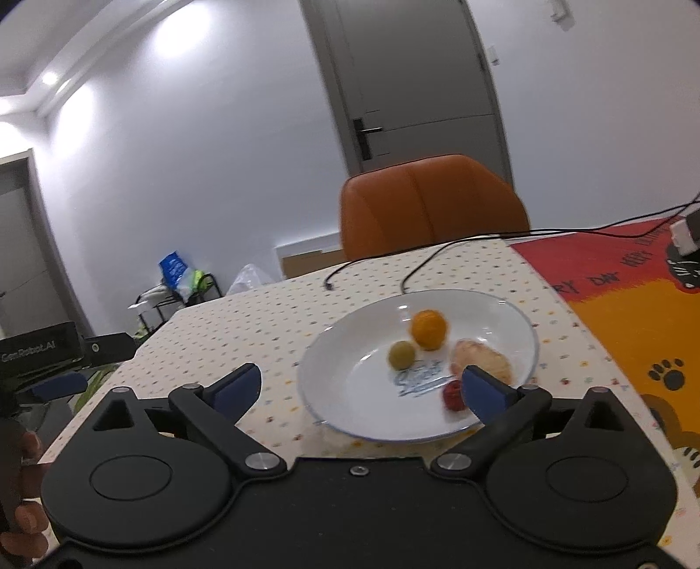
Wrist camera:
Pixel x=119, y=122: how much farther than the greenish fruit @ x=401, y=356?
around 1237 millimeters
From this vantage point, how far off is the small red fruit @ x=453, y=395?
around 230 millimeters
Which lies at a shorter distance from the camera: pixel x=355, y=295 or pixel x=471, y=197?
pixel x=355, y=295
